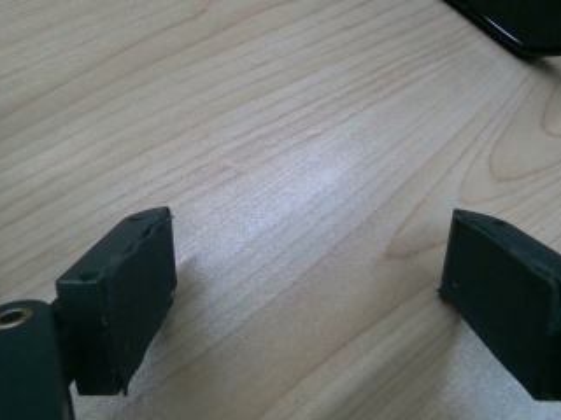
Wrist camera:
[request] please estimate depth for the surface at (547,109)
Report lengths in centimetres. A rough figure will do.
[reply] 14
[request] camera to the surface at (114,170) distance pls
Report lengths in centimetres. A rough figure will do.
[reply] 12
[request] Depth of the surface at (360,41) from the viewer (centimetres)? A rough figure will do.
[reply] 15
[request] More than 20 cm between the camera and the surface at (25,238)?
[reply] Nope
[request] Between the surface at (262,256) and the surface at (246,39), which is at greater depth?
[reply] surface at (246,39)
